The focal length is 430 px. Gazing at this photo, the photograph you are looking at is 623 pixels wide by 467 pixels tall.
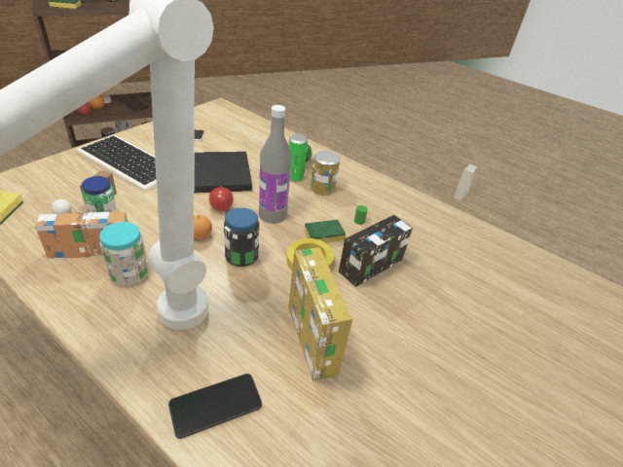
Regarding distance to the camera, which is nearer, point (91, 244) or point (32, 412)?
point (91, 244)

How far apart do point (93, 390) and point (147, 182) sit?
848 millimetres

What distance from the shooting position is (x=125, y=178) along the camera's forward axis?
1199 mm

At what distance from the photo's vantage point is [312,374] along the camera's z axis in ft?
2.566

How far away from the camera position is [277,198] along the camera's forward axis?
1.078 meters

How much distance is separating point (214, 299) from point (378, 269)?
0.376 metres

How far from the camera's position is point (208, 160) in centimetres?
128.8

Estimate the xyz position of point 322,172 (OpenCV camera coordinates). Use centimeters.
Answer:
(3.1, -16.8, 119.4)

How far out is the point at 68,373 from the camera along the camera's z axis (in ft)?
5.178

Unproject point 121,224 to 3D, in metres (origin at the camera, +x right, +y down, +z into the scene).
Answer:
(-0.391, -0.019, 0.889)

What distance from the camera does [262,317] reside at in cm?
89.0

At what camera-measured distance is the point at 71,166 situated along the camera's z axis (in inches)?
48.52

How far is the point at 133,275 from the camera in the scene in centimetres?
90.1

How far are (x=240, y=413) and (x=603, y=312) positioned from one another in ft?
2.774

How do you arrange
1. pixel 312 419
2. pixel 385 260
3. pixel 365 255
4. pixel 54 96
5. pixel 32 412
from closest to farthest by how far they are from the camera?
1. pixel 54 96
2. pixel 312 419
3. pixel 365 255
4. pixel 385 260
5. pixel 32 412

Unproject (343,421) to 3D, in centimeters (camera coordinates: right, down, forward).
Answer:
(5.4, 32.1, 73.8)

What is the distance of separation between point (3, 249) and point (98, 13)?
50.03 inches

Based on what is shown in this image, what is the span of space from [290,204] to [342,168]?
26.5cm

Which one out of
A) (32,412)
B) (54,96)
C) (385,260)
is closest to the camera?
(54,96)

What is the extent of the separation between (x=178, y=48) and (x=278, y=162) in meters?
0.488

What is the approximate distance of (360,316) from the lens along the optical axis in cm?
91.8

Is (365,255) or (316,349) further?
(365,255)

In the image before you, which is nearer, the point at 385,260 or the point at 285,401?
the point at 285,401
